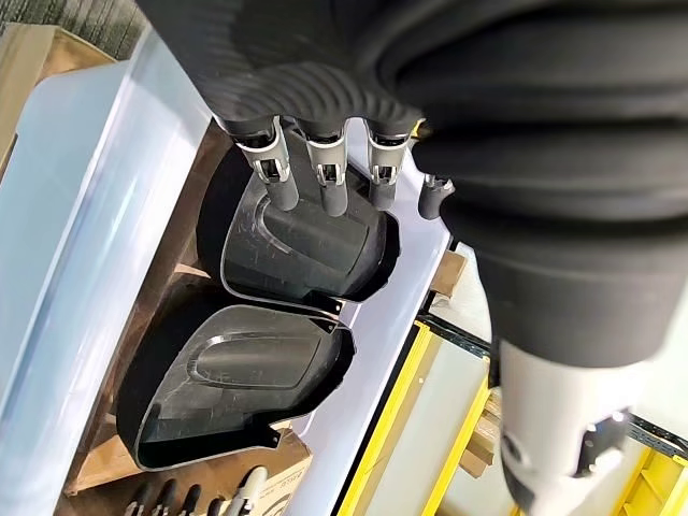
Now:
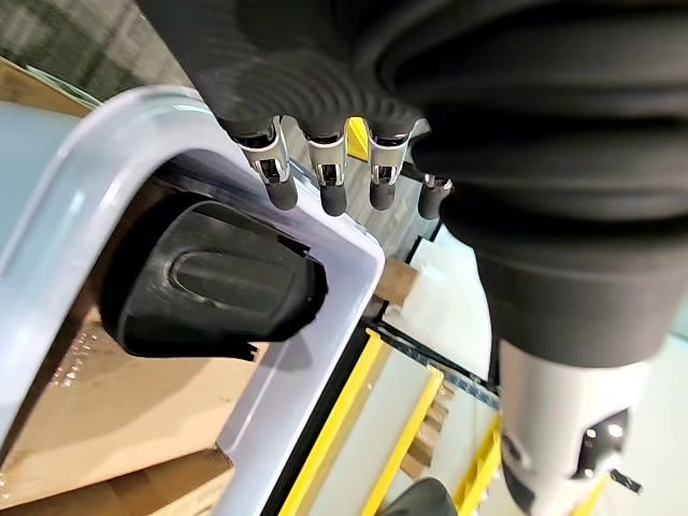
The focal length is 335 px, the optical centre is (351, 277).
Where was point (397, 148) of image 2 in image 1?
on the gripper
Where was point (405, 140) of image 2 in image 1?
on the gripper
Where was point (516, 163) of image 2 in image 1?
on the gripper
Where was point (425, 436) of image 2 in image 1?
[484, 431]
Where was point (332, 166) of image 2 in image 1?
on the gripper
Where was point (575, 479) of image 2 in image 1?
on the gripper
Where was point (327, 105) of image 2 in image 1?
on the gripper
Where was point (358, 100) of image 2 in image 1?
on the gripper
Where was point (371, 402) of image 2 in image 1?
[424, 397]
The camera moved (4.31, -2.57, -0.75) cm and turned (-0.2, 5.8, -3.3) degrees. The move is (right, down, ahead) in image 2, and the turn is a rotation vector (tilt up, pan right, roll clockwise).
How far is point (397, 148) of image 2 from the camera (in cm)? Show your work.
In image 1: it moves with the camera, so can't triangulate
Estimated depth ≈ 14.3 cm
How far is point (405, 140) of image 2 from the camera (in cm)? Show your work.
In image 1: it moves with the camera, so can't triangulate
Estimated depth ≈ 13.7 cm
